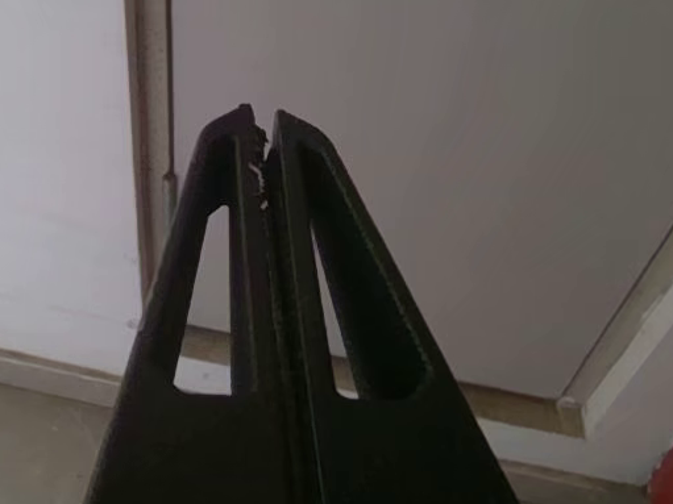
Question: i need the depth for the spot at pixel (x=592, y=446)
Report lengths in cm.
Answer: The distance from the camera to the spot at pixel (x=592, y=446) is 116 cm.

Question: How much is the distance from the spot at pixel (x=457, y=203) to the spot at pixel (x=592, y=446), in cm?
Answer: The actual distance between the spot at pixel (x=457, y=203) and the spot at pixel (x=592, y=446) is close to 44 cm.

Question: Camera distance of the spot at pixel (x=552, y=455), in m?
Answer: The range from the camera to the spot at pixel (x=552, y=455) is 1.19 m.

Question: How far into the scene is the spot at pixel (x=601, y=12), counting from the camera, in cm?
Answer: Measured from the camera, the spot at pixel (x=601, y=12) is 70 cm away.

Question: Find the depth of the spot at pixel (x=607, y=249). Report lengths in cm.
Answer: In this image, the depth of the spot at pixel (x=607, y=249) is roughly 92 cm.

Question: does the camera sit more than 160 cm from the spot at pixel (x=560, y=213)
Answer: no

